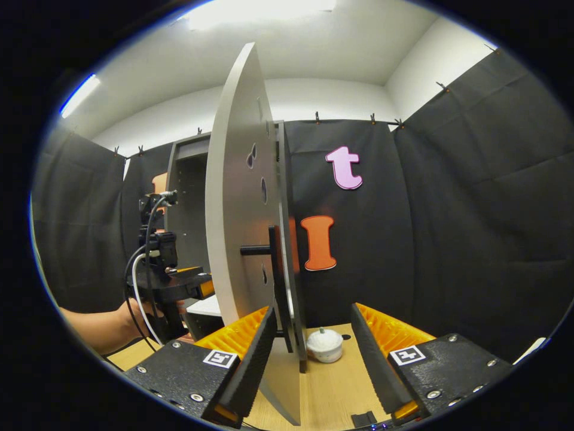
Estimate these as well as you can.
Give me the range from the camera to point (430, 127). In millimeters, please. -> 762 millimeters, roughly.
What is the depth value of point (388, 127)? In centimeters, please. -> That's 105.5 centimeters.
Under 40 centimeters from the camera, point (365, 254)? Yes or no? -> No.
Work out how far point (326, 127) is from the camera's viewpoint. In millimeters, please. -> Point (326, 127) sits about 1094 millimeters away.
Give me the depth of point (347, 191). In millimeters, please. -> I'd say 1026 millimeters.
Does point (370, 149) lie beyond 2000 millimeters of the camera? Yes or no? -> No.
